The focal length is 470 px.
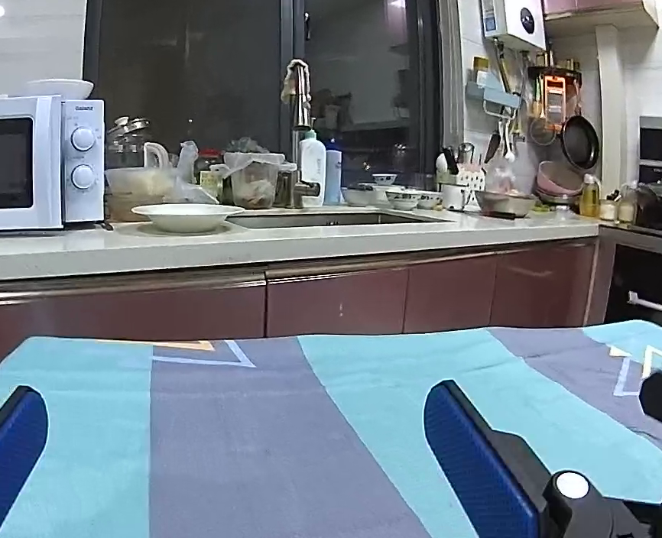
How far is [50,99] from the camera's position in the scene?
0.674m

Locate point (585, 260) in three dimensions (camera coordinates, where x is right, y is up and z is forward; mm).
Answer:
(1031, 28, 1690)

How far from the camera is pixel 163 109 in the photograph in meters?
1.313

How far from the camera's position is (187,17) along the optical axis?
4.293ft

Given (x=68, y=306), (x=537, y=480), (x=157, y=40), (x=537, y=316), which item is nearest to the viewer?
(x=537, y=480)

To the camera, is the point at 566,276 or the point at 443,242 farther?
the point at 566,276

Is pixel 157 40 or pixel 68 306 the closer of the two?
pixel 68 306

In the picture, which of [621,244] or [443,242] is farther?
[621,244]

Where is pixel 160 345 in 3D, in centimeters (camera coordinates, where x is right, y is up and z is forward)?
(-17.7, -8.1, 46.9)

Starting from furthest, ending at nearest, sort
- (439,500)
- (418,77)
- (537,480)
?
(418,77), (439,500), (537,480)

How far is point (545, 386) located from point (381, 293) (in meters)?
0.561

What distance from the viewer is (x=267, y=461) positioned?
289mm

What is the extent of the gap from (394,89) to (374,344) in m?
1.674

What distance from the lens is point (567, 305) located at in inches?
63.75

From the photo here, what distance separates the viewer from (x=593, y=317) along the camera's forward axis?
1741mm

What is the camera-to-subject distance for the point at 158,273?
703 mm

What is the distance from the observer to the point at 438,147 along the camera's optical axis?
2.036 m

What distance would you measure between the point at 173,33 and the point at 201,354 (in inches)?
48.31

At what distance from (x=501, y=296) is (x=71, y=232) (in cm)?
109.8

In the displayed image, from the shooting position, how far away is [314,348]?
1.629 feet

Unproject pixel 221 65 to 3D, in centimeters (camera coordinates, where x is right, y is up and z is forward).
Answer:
(-33.7, 66.7, 140.9)

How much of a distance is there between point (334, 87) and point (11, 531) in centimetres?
178.4

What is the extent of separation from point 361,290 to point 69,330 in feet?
1.789
